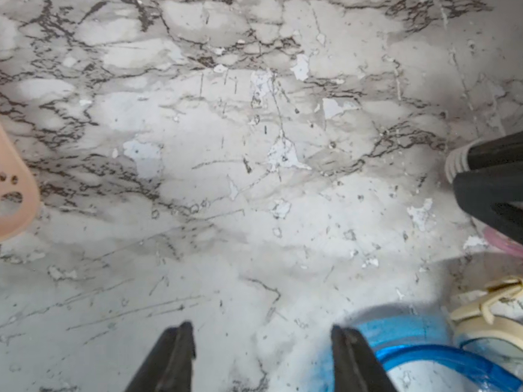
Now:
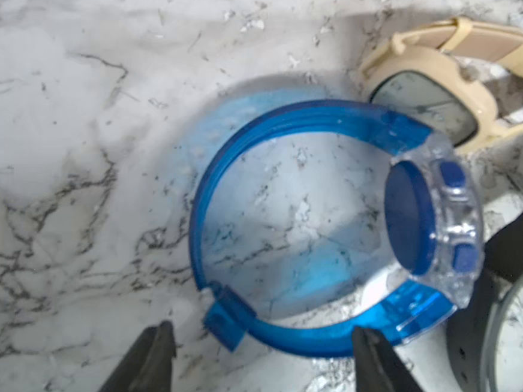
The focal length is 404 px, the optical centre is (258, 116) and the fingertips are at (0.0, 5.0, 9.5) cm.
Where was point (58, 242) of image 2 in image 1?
out of view
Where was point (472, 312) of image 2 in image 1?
out of view
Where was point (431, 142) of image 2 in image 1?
out of view
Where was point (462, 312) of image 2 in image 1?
out of view
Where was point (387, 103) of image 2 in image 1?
[479, 350]
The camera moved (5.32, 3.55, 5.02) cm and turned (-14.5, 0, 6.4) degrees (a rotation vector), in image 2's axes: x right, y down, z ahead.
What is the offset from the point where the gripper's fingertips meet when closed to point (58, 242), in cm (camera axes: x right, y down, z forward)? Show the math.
In image 1: out of view, so can't triangulate
Depth by eye ≈ 11.3 cm
Right of the camera ≈ -5.6 cm
Down from the camera ≈ 3.3 cm
From the fingertips = (right, down, depth) - fingertips = (-5.6, 3.3, 11.3) - (0.0, 5.0, 9.5) = (-5.6, -1.7, 1.8) cm
Between the fingers? no
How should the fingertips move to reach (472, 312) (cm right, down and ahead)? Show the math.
In image 1: out of view, so can't triangulate
Depth by eye ≈ 11.6 cm
Right of the camera ≈ 6.2 cm
Down from the camera ≈ 5.3 cm
From the fingertips = (right, down, depth) - fingertips = (6.2, 5.3, 11.6) - (0.0, 5.0, 9.5) = (6.2, 0.3, 2.1) cm
Between the fingers? no
